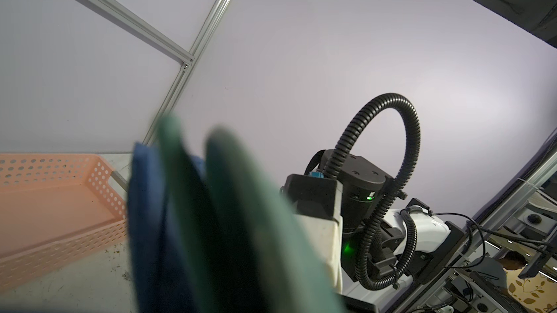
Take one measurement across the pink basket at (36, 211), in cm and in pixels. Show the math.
True size ≈ 22.7 cm
Edges: (36, 154), (36, 277)
Apparent size = 277 - 154 = 123 px
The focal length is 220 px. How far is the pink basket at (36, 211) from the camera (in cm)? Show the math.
Depth = focal length * true size / apparent size = 220 * 22.7 / 123 = 40.6 cm
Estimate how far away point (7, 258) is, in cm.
28.6
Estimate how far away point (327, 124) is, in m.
0.719
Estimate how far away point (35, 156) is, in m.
0.439
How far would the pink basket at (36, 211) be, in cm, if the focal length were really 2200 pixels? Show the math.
Depth = focal length * true size / apparent size = 2200 * 22.7 / 123 = 406.0 cm
